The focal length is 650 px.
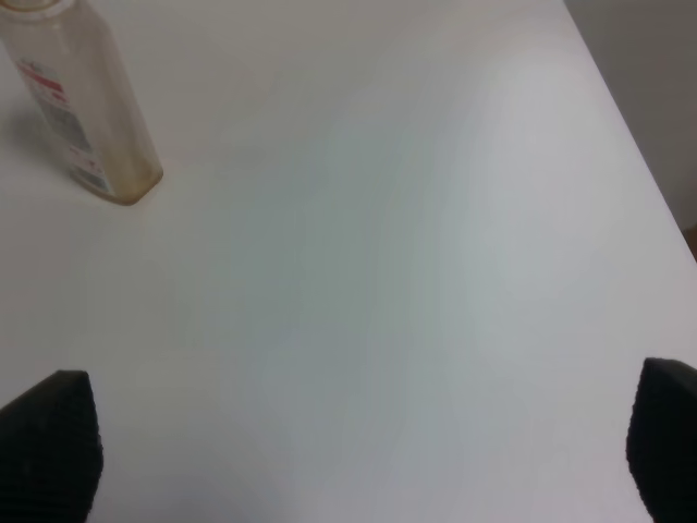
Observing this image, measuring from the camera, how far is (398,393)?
0.35 metres

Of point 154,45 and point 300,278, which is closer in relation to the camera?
point 300,278

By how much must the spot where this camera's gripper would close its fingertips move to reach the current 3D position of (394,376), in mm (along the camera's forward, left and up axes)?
(232, -22, -29)

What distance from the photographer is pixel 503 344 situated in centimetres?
36.2

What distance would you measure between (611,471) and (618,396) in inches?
1.61

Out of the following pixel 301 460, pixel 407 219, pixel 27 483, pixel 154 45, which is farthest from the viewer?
pixel 154 45

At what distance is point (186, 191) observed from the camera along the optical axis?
1.412ft

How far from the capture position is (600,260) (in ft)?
1.29

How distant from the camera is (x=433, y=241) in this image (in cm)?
40.4

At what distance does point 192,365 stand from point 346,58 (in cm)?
27.3

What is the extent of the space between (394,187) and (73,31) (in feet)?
0.68

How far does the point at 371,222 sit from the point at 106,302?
0.17 meters

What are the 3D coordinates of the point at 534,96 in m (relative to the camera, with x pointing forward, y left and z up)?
(0.478, -0.136, 0.122)

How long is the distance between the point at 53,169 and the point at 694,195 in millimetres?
980

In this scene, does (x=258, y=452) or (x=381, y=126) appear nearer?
(x=258, y=452)

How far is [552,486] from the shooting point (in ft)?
1.04

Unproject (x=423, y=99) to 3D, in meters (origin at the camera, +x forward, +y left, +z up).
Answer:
(0.478, -0.056, 0.120)

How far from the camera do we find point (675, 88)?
0.89 metres

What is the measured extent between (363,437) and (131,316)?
0.492 feet

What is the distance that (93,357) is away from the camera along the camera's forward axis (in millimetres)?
361

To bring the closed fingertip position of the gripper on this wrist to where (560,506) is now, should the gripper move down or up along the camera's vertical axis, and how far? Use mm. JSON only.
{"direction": "down", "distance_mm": 83}

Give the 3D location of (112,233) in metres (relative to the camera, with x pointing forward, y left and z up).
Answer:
(0.411, 0.145, 0.020)

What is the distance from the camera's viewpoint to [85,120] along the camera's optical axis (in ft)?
1.20

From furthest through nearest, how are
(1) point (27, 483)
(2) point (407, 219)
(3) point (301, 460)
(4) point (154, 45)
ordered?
1. (4) point (154, 45)
2. (2) point (407, 219)
3. (3) point (301, 460)
4. (1) point (27, 483)

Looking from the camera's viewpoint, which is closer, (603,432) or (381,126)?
(603,432)

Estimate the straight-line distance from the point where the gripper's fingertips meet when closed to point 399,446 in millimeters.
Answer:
219

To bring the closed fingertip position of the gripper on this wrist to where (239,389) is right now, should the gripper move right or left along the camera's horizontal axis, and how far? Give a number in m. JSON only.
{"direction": "left", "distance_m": 0.061}
